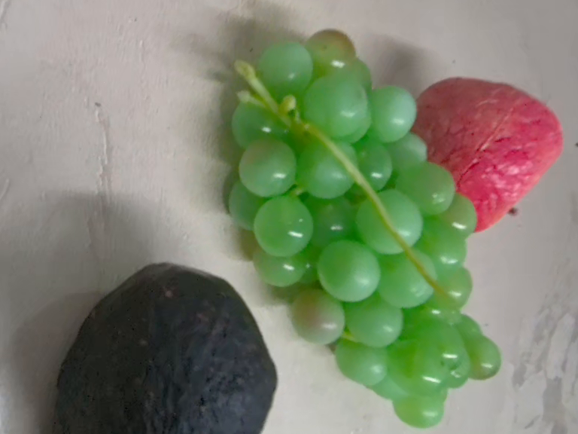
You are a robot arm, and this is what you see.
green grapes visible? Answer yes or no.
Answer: yes
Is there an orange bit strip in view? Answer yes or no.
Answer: no
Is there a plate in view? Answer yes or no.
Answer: no
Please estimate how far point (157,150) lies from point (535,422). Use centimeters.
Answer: Roughly 29.8 cm in a straight line.
